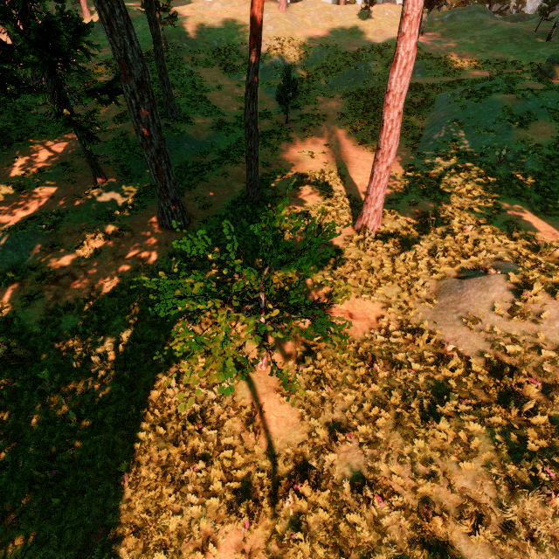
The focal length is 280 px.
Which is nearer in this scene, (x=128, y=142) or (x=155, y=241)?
(x=155, y=241)

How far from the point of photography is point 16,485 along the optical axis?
645 cm

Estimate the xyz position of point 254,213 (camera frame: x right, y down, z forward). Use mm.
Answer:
(-1234, -3270, 13859)

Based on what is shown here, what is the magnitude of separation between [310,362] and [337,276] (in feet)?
12.7

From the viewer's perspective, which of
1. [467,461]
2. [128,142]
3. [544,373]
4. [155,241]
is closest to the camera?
[467,461]

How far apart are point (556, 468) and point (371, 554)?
369cm

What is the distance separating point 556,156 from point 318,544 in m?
18.8

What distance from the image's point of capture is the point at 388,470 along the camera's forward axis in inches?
233

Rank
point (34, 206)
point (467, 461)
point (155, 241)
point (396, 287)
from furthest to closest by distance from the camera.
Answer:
point (34, 206)
point (155, 241)
point (396, 287)
point (467, 461)

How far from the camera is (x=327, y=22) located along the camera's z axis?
117ft

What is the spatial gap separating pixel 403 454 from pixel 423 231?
8856mm

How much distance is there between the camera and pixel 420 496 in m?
5.47

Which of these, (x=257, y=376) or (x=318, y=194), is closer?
(x=257, y=376)

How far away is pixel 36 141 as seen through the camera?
53.9 ft

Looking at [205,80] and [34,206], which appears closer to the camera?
[34,206]

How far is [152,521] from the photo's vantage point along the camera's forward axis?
6031 mm

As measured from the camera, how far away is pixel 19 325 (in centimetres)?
931

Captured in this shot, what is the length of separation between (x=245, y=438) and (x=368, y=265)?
7387mm

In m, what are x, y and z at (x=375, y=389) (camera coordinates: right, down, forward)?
(2.46, 2.82, 7.20)

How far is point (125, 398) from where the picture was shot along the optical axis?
25.7 feet

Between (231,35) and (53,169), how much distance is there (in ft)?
91.1

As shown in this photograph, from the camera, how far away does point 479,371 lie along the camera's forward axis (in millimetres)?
7246

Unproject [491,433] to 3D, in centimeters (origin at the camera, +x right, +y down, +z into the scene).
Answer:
(442, 322, 583)
